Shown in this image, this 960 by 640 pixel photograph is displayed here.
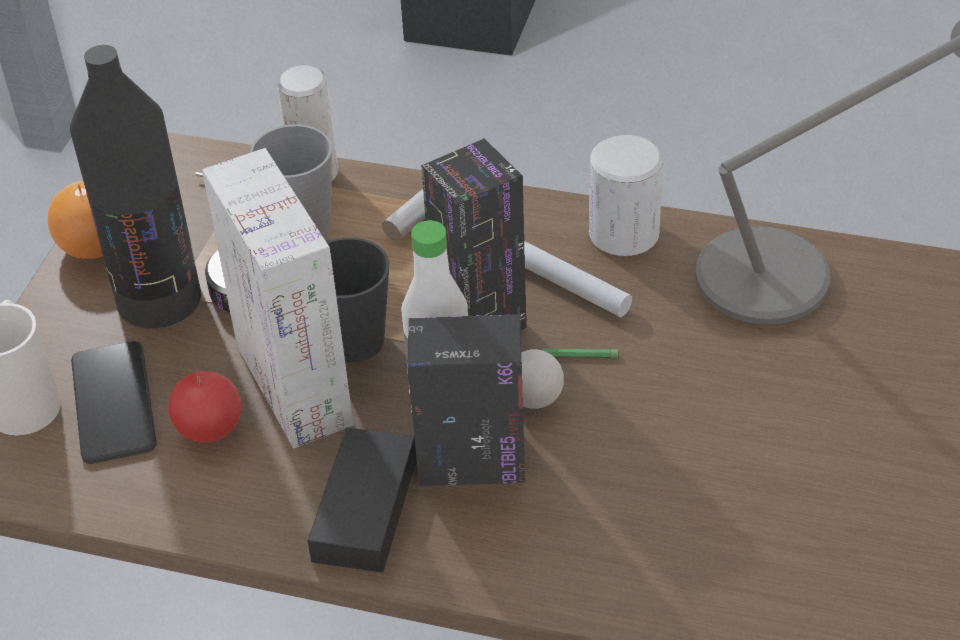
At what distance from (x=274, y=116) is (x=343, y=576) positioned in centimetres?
193.0

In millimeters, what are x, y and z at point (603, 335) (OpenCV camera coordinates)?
(124, 16, 1713)

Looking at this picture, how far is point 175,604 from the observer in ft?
8.263

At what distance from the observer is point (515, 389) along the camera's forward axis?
1492 millimetres

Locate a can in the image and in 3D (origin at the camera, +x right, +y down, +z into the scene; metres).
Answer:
[625,195], at (0.147, -0.126, 1.727)

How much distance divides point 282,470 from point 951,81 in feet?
6.978

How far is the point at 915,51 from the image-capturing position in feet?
11.128

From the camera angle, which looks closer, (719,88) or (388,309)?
(388,309)

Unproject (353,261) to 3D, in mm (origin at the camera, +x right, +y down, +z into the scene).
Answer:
(-125, -58, 1690)

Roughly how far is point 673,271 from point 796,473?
289 mm

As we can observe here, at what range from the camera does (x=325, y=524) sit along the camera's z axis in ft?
4.975

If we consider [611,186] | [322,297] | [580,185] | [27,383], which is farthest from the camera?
[580,185]

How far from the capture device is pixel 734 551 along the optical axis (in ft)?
4.986

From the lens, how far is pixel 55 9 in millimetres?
3603

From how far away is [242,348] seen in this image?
1693 millimetres

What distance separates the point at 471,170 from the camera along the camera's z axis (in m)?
1.586

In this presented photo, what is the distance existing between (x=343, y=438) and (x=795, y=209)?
65.89 inches

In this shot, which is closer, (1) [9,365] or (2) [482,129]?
(1) [9,365]

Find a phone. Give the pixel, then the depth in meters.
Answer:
[112,402], 1.662 meters
